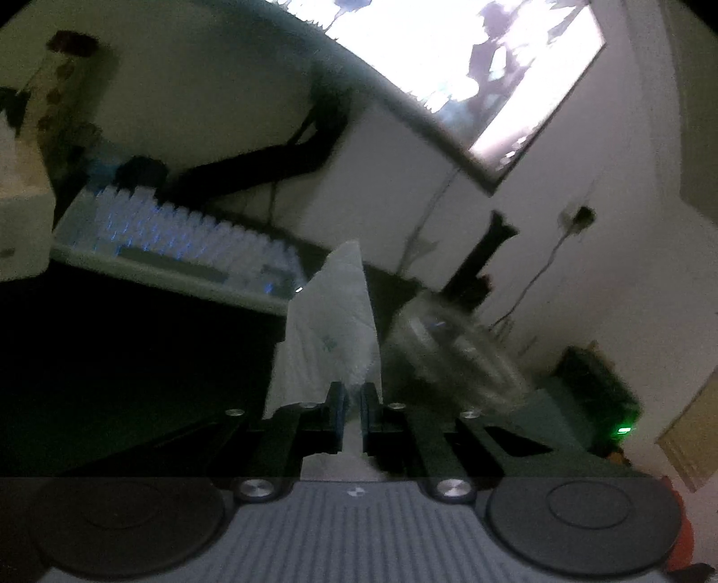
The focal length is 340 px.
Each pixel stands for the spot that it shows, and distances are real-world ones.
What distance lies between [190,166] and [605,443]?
632 mm

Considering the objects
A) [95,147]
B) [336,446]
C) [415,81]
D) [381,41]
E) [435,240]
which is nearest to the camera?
[336,446]

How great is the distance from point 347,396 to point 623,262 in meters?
1.99

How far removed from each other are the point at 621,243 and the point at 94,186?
1930mm

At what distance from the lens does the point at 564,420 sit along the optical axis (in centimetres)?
21.7

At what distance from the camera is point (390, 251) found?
30.01 inches

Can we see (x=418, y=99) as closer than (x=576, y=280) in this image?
Yes

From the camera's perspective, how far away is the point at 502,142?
367mm

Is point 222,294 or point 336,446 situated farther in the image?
point 222,294

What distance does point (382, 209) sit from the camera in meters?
0.68

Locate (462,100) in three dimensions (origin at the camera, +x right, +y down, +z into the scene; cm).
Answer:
(12.1, -23.4, 30.8)

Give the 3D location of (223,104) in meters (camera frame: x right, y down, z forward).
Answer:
(-0.205, -0.318, 0.420)

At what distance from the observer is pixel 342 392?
0.389 feet

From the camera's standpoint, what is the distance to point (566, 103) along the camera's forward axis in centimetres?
64.5

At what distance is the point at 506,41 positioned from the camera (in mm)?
259

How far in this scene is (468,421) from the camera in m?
0.08

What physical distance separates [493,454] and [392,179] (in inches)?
25.38
